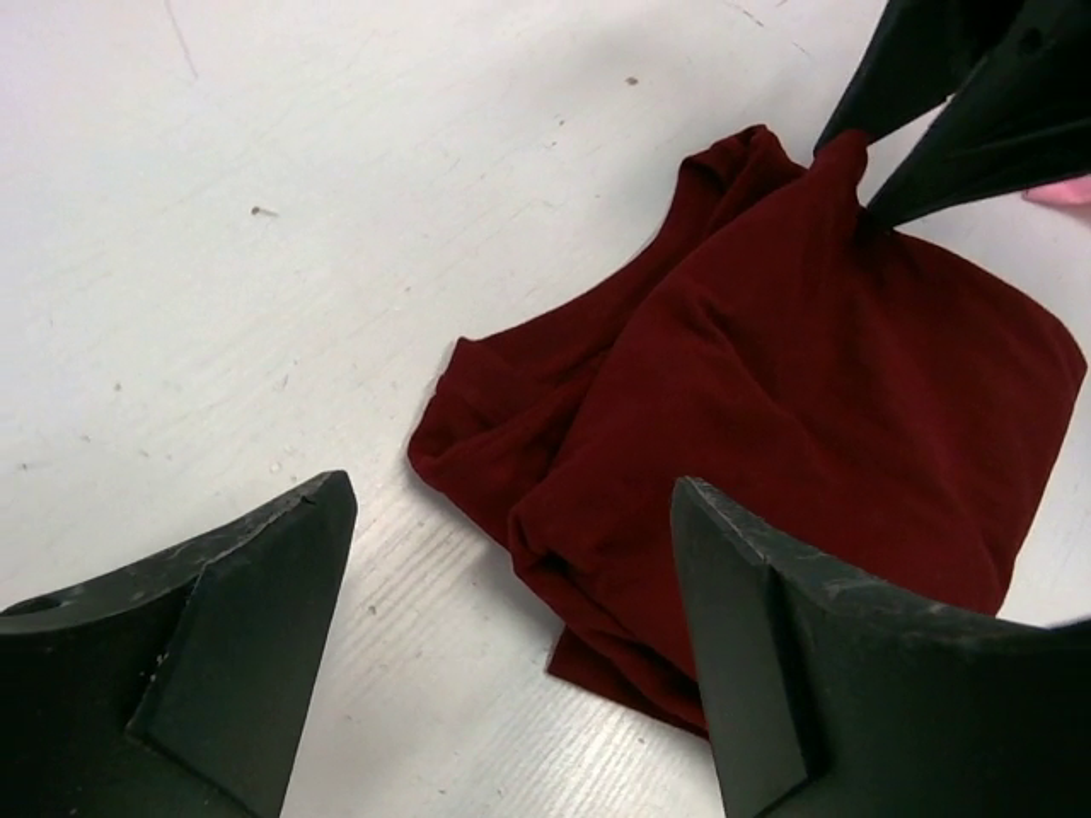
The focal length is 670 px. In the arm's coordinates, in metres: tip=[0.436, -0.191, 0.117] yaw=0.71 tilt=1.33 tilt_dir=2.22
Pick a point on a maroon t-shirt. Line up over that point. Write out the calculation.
Maroon t-shirt: pixel (819, 392)
Going straight down, the gripper lands at: (453, 577)
Error right in the picture ≈ 0.147 m
Error up in the picture ≈ 0.078 m
Picture right, in the arm's axes = (cos(yaw), sin(yaw)) = (cos(0.71), sin(0.71)) = (0.758, 0.652)
Picture up, in the arm's axes = (-sin(yaw), cos(yaw)) = (-0.652, 0.758)
Move = error right × picture right + error up × picture up = 0.147 × (0.758, 0.652) + 0.078 × (-0.652, 0.758) = (0.061, 0.155) m
New position = tip + move = (0.436, -0.191) + (0.061, 0.155) = (0.497, -0.036) m
Length of the move = √(0.061² + 0.155²) = 0.167 m
Lined up before moving (within 0.02 m)? 0.167 ≥ 0.02, so no
